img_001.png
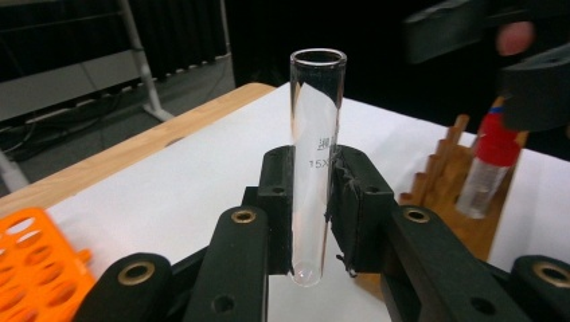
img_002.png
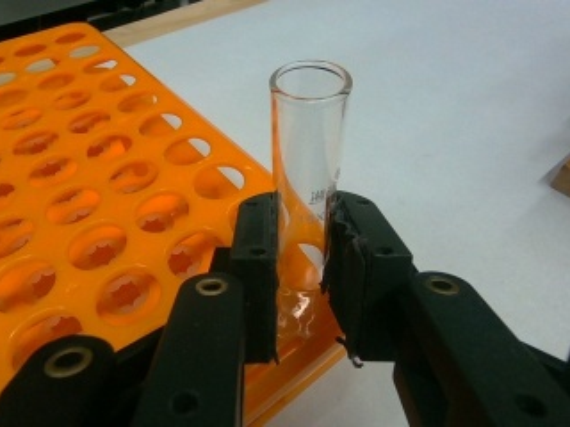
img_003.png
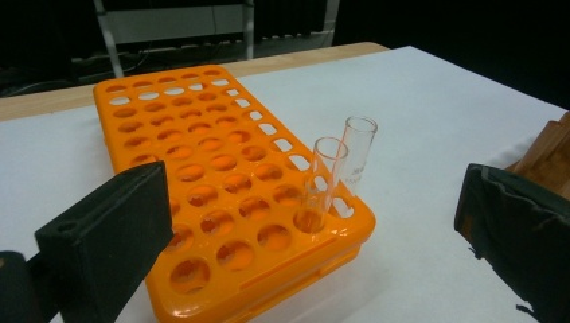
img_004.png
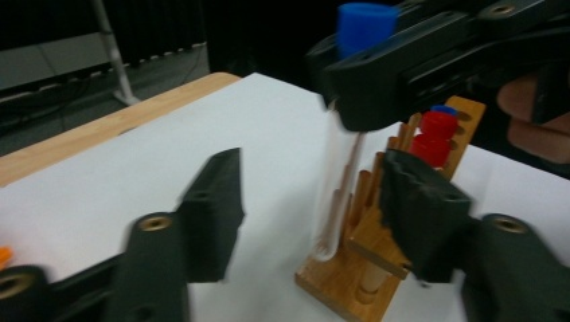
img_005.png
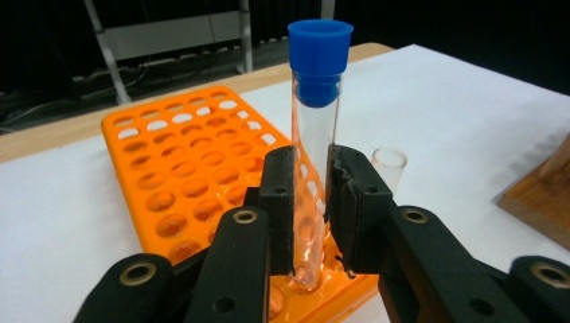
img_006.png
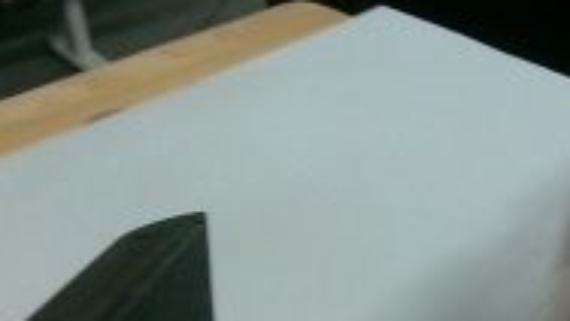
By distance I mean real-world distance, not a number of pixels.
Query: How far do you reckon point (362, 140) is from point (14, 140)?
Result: It's about 0.219 m.
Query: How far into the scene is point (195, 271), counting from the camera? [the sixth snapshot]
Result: I'd say 0.093 m.
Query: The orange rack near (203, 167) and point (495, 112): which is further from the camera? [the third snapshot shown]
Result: Point (495, 112) is further.
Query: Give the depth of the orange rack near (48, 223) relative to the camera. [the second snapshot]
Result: Around 0.125 m.
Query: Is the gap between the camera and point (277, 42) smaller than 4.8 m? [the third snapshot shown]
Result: yep
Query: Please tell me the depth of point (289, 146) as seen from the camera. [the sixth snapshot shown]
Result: Depth: 0.400 m.
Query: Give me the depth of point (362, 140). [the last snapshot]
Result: That's 0.404 m.
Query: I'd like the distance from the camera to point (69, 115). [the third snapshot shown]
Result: The depth is 0.305 m.
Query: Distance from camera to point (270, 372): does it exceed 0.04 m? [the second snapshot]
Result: yep
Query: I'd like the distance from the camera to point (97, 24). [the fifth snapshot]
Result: Maybe 1.300 m.
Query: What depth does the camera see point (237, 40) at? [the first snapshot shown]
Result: 1.395 m.
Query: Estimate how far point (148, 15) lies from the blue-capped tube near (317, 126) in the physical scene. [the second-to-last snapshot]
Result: roughly 1.955 m
